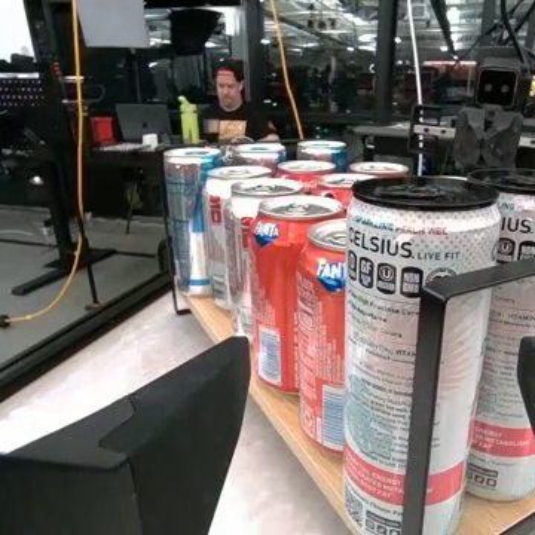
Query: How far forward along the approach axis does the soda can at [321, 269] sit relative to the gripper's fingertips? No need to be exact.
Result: approximately 12 cm
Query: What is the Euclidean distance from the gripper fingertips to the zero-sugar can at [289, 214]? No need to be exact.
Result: approximately 18 cm
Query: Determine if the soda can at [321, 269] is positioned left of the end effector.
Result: yes
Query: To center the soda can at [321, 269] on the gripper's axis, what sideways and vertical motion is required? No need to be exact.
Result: left by 2 cm and down by 2 cm
